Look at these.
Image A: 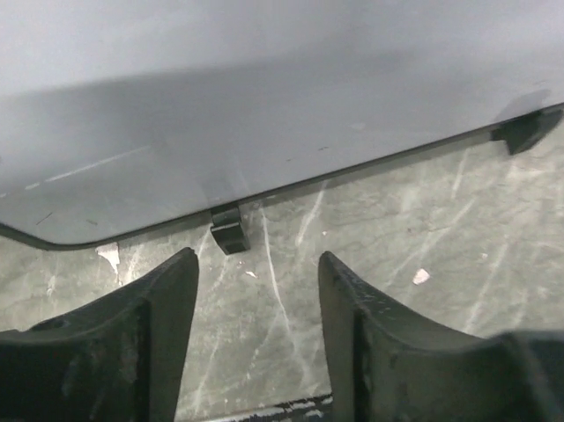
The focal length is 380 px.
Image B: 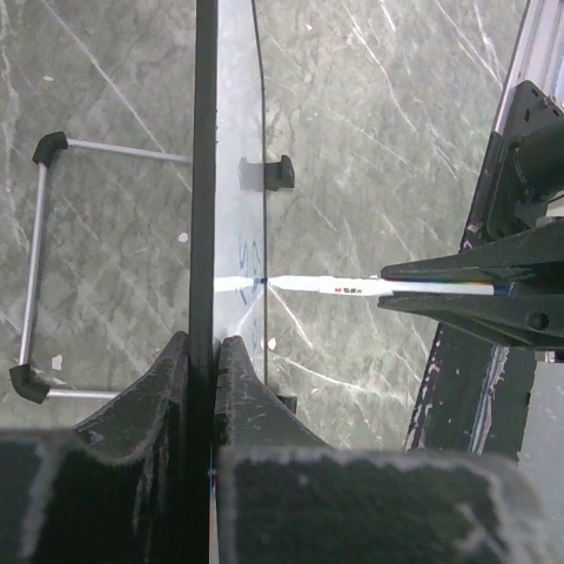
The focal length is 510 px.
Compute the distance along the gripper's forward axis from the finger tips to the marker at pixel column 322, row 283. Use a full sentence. Only counting the approach direction, the marker at pixel column 322, row 283 is forward of the fingertip plane by 0.099 m.
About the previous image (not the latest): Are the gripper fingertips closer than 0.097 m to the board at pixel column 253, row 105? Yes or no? Yes
